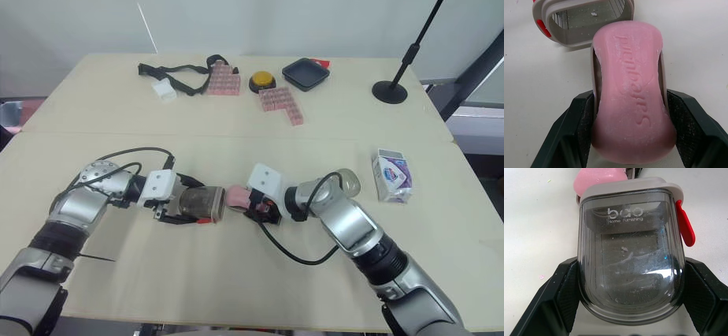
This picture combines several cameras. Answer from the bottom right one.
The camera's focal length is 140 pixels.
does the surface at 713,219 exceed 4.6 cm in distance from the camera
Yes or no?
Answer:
Yes.
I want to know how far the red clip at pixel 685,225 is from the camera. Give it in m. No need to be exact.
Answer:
About 0.09 m.
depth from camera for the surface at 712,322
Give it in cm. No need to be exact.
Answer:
About 6 cm.
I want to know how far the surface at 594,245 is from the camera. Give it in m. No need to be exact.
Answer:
About 0.09 m.
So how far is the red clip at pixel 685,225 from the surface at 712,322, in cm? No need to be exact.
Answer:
About 6 cm.
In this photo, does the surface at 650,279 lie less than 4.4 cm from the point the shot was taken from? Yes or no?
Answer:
No.
